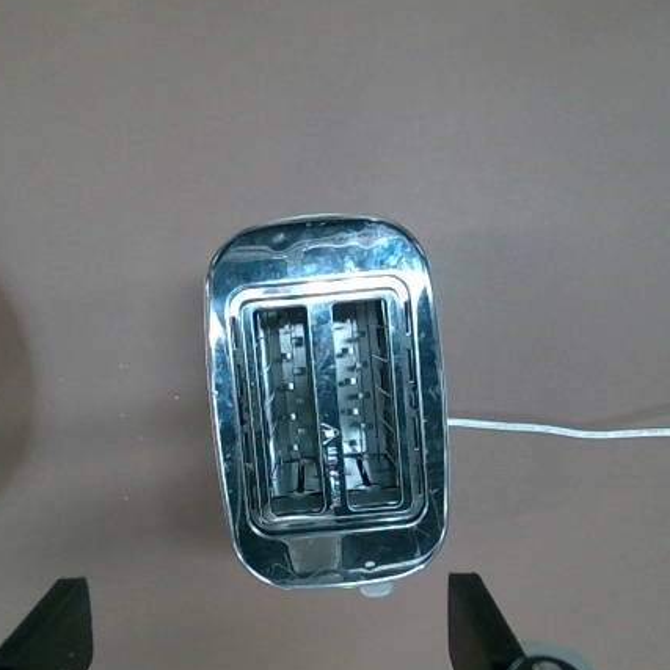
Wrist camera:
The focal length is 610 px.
I'm wondering whether the toaster at [328, 400] is less wide than 100 millimetres. (yes/no)
No
What's your best estimate of how long the toaster at [328, 400] is?
245 millimetres
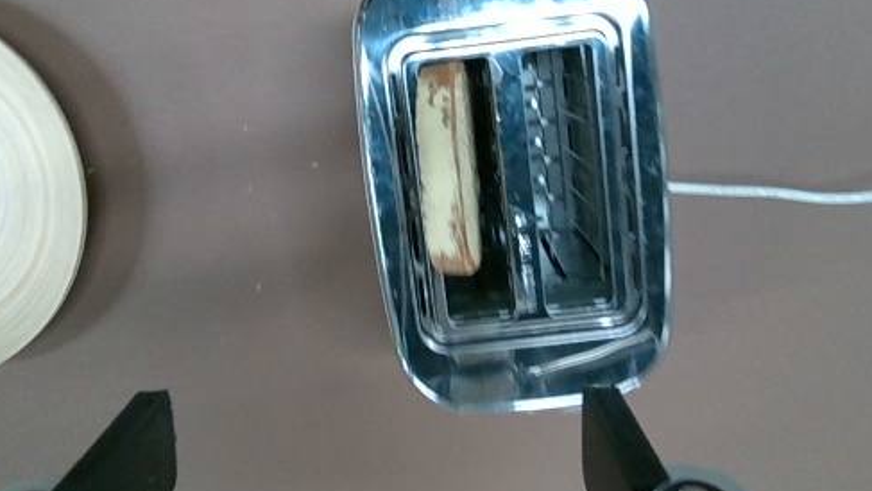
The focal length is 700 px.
I'm wondering whether the toast at [448, 189] is less wide than 63 millimetres. (yes/no)
Yes
What's your best estimate of how long the toast at [448, 189] is?
103 millimetres
